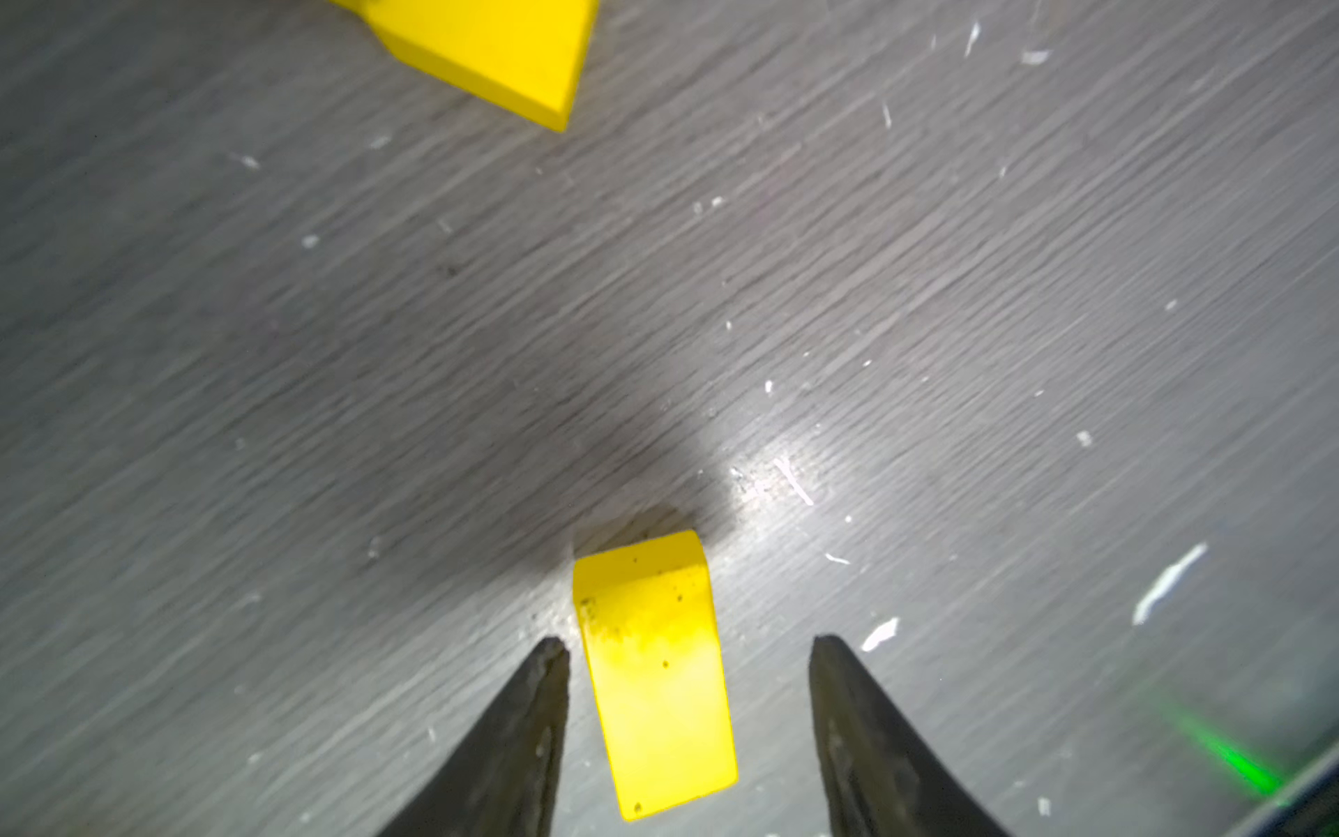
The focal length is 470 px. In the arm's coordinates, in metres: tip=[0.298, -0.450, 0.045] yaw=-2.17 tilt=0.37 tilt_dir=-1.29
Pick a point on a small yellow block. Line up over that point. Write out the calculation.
Small yellow block: pixel (656, 674)
Going straight down, the gripper lands at: (672, 640)
Error right in the picture ~ -0.004 m
Error up in the picture ~ -0.009 m
Picture right, in the arm's axes = (cos(yaw), sin(yaw)) = (cos(-2.17), sin(-2.17)) = (-0.564, -0.826)
Picture up, in the arm's axes = (-sin(yaw), cos(yaw)) = (0.826, -0.564)
Move = error right * picture right + error up * picture up = -0.004 * (-0.564, -0.826) + (-0.009) * (0.826, -0.564) = (-0.005, 0.008) m
Target = tip + move = (0.298, -0.450) + (-0.005, 0.008) = (0.293, -0.442) m
Distance to move = sqrt((-0.005)**2 + 0.008**2) = 0.009 m
Lined up already (within 0.02 m)? 0.009 < 0.02, so yes
